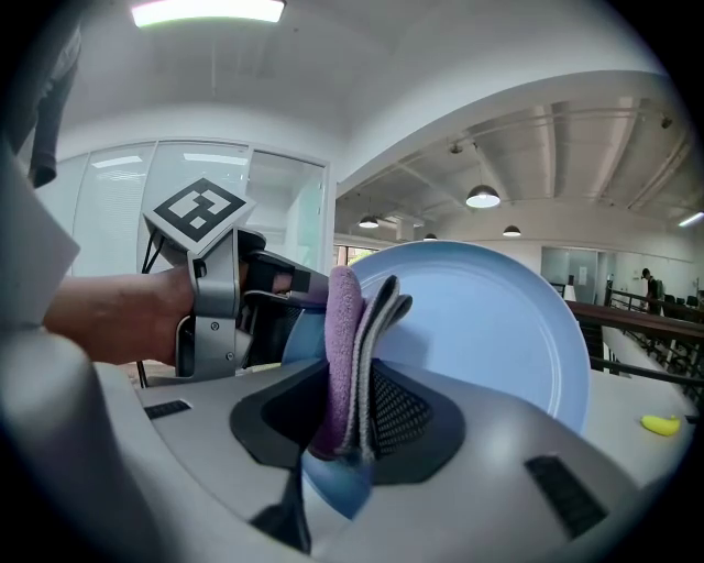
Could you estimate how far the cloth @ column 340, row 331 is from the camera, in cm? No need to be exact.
~10 centimetres.
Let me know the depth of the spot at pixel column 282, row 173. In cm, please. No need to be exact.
~194 centimetres.
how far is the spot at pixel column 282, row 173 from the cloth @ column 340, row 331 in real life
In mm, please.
~2527 millimetres.
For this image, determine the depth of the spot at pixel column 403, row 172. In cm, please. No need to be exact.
~379 centimetres.
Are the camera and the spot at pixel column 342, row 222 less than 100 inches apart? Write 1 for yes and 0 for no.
0
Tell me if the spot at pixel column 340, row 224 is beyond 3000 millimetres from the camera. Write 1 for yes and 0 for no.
1
